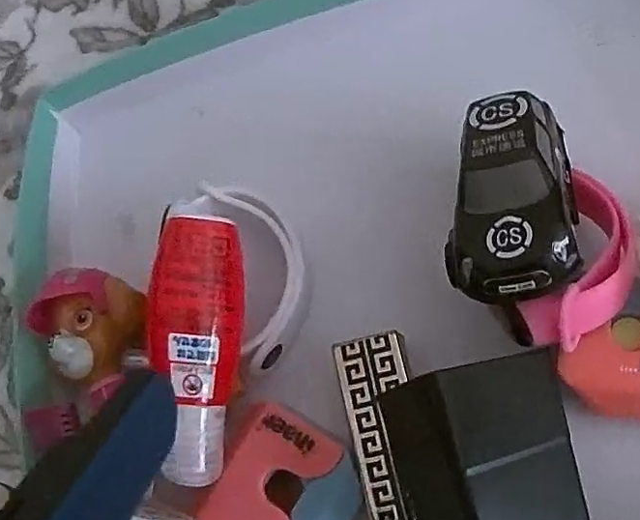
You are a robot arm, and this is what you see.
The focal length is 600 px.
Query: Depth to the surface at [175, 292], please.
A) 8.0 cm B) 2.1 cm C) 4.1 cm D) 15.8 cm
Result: D)
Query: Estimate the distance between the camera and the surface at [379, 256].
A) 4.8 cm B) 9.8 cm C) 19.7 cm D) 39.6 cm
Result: C)
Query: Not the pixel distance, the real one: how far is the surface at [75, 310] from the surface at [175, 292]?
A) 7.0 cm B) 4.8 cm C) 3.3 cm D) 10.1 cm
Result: B)
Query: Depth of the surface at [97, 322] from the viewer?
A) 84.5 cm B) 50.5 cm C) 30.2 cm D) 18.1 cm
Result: D)
